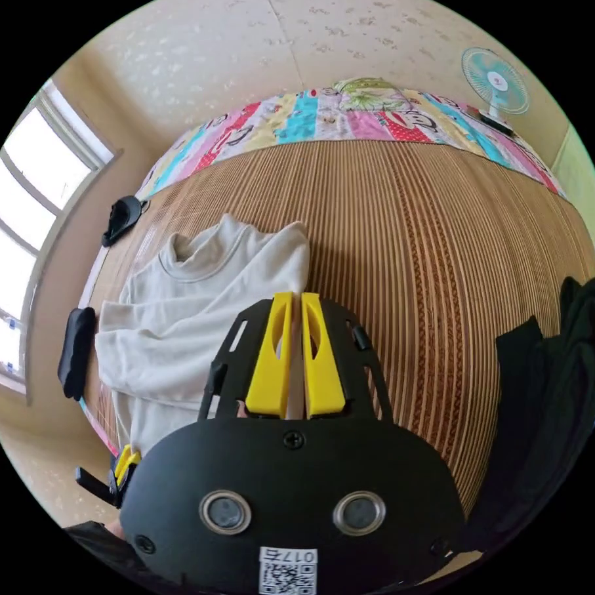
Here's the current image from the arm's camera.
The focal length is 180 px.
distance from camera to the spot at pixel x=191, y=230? 33.6 cm.
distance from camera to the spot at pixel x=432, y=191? 23.2 cm.
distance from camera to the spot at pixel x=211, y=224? 32.4 cm.
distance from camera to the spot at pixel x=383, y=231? 23.0 cm.
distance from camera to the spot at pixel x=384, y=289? 20.3 cm.
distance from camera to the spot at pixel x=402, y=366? 16.9 cm.
